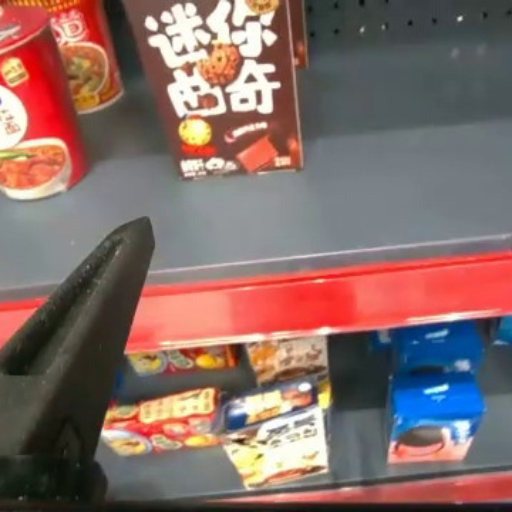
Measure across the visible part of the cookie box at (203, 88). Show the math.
Actual span: about 8.2 cm
Edge pixels: (152, 89), (296, 88)
Span in the image = sqrt((296 - 152)^2 + (89 - 88)^2) = 144 px
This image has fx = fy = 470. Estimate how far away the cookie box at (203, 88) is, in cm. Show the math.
Distance from the camera = focal length * actual span / span in the image = 470 * 8.2 / 144 = 26.8 cm
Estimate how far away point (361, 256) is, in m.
0.254
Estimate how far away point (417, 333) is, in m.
0.531
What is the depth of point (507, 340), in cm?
64.6
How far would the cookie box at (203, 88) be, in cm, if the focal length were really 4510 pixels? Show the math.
Distance from the camera = focal length * actual span / span in the image = 4510 * 8.2 / 144 = 256.8 cm
